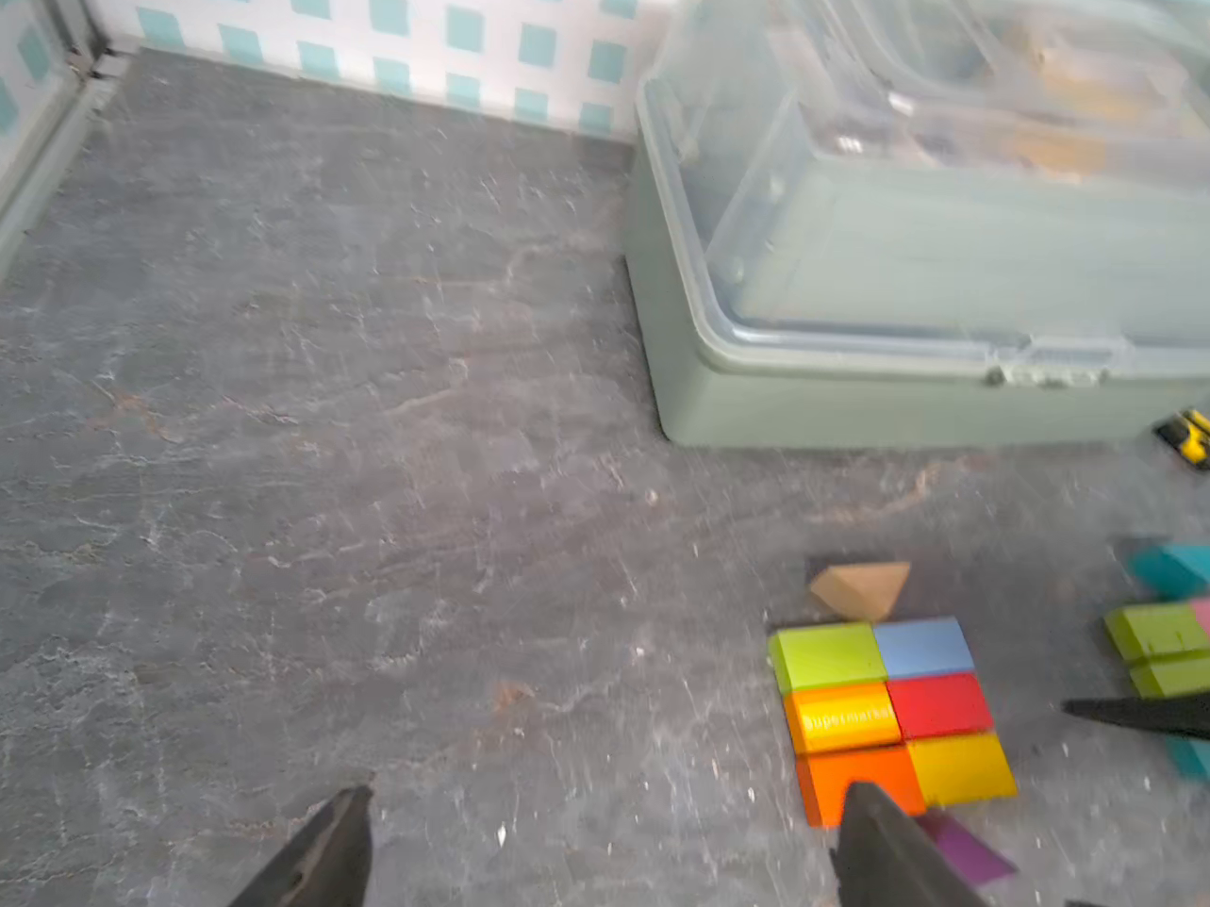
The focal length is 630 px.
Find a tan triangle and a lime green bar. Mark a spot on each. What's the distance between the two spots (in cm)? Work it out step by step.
Tan triangle: pixel (859, 589), depth ≈ 37.7 cm
Lime green bar: pixel (821, 655), depth ≈ 35.4 cm
Difference in the image plane ≈ 4.3 cm
Depth difference = 37.7 - 35.4 = 2.3 cm
Straight-line distance = √(difference in the image plane² + depth difference²) = √(4.3² + 2.3²) = 4.9 cm
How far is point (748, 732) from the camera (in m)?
0.34
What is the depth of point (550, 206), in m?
0.50
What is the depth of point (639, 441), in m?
0.41
